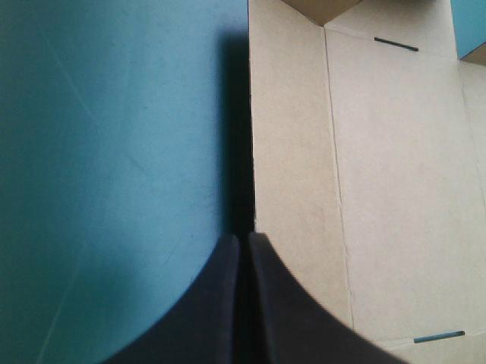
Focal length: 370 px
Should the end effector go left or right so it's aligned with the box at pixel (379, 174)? right
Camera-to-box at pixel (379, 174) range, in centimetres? 33.8 cm
